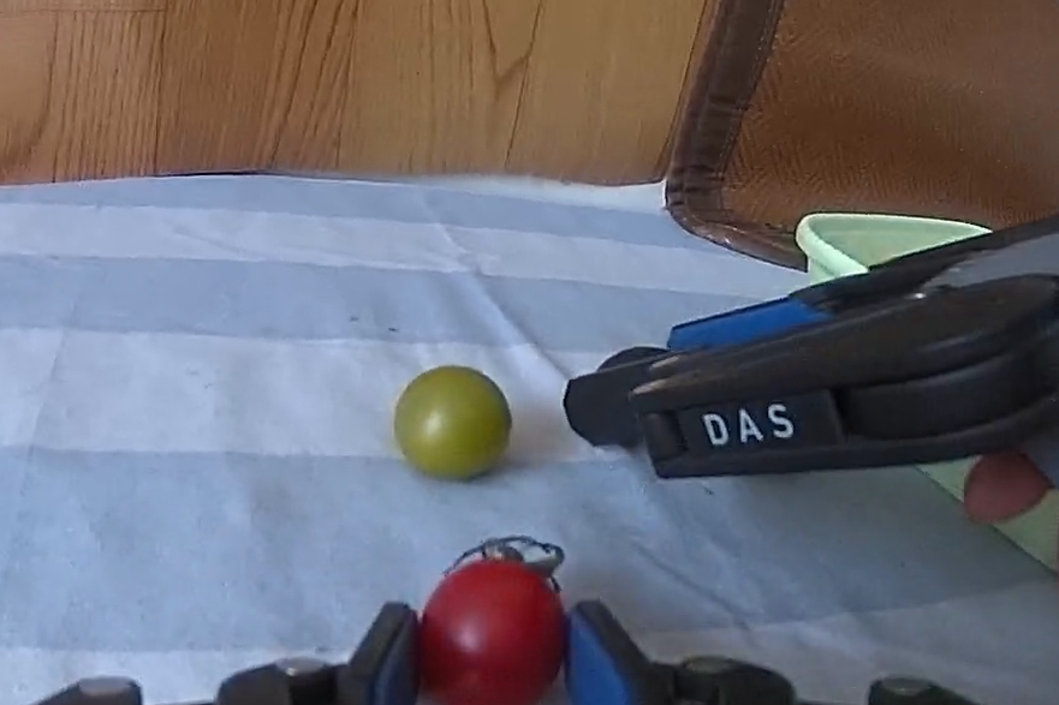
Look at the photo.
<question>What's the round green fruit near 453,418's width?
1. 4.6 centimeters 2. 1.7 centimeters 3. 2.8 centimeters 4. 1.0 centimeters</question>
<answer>3. 2.8 centimeters</answer>
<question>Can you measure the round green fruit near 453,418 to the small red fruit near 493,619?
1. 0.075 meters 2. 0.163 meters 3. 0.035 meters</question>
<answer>1. 0.075 meters</answer>
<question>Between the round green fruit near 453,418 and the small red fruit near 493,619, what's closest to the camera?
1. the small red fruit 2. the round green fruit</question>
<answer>1. the small red fruit</answer>
